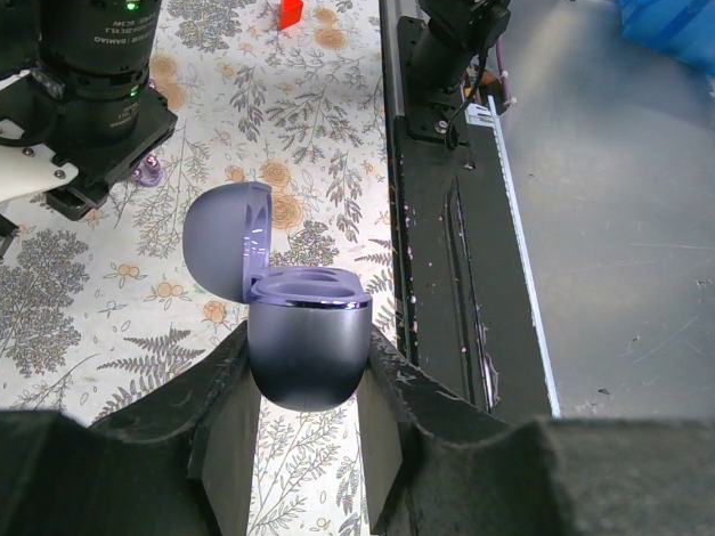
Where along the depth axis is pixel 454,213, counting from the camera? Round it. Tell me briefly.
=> In this image, the depth of pixel 454,213 is roughly 51 cm.
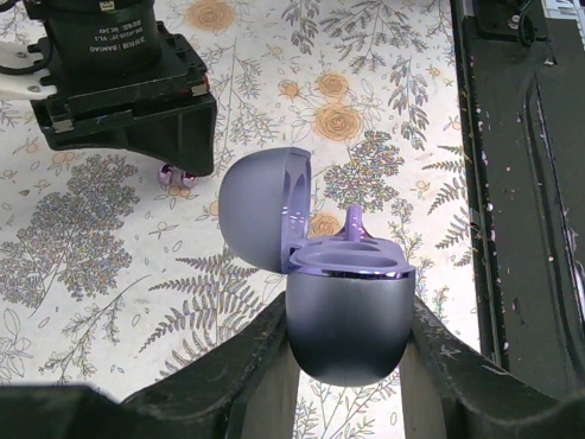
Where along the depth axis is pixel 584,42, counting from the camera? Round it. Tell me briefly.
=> In this image, the depth of pixel 584,42 is roughly 48 cm.
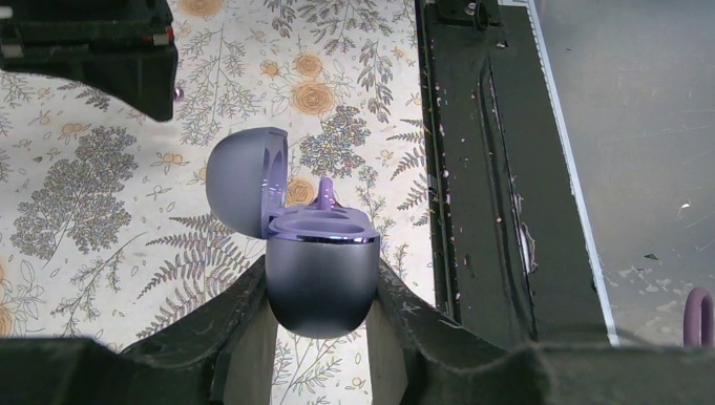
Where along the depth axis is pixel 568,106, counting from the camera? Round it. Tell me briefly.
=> In this image, the depth of pixel 568,106 is roughly 47 cm.
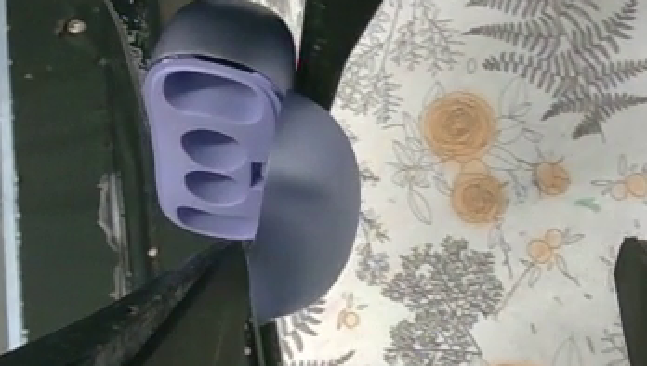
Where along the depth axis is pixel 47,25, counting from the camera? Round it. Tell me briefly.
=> In this image, the depth of pixel 47,25 is roughly 51 cm.
